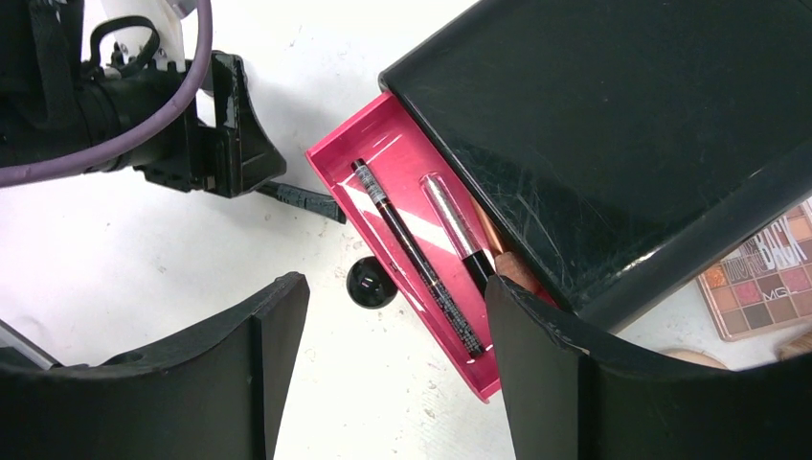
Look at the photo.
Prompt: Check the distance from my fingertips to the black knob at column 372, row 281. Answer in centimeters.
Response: 8.5

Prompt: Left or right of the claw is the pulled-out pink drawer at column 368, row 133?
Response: left

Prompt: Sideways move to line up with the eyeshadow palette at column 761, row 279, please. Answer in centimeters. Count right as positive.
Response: +30.0

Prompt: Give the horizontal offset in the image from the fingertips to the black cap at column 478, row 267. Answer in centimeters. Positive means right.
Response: +4.7

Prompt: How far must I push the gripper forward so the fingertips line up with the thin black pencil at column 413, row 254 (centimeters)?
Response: 6.8

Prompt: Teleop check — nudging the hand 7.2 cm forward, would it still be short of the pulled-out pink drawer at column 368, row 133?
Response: yes

